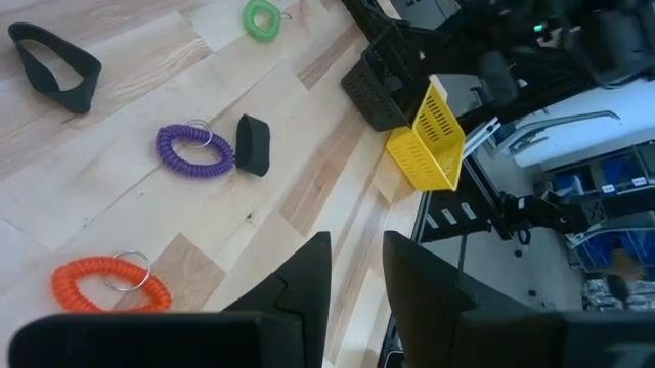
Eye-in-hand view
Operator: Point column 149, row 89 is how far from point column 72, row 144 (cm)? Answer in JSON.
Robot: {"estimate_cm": 7.0}
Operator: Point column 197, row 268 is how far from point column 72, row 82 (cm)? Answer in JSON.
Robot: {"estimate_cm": 14.7}
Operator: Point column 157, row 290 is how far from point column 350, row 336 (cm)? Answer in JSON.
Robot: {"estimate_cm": 18.8}
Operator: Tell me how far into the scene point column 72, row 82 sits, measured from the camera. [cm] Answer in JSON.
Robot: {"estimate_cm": 21.3}
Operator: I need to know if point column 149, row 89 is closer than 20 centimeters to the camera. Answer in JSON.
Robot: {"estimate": false}
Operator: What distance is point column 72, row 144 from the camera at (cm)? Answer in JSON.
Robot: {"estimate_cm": 20.3}
